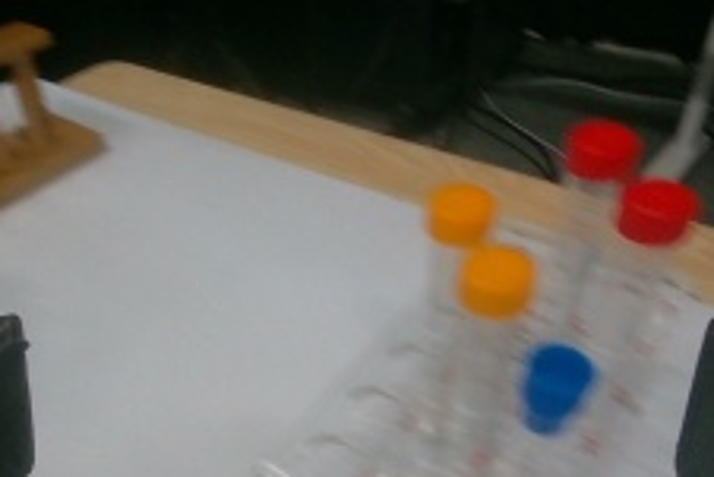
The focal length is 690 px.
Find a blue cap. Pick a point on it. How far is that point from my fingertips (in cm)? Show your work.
Where the fingertips would meet: pixel (337, 345), depth ≈ 11.2 cm
Blue cap: pixel (560, 386), depth ≈ 16.0 cm
Forward = object depth - fingertip depth = 16.0 - 11.2 = 4.8 cm
Right of the fingertips ≈ 5.6 cm
Down from the fingertips ≈ 1.2 cm
Total distance = √(forward² + right² + down²) = √(4.8² + 5.6² + 1.2²) = 7.5 cm
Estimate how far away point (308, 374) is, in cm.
32.6
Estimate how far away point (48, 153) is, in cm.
48.2
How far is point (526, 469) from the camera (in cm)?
19.8
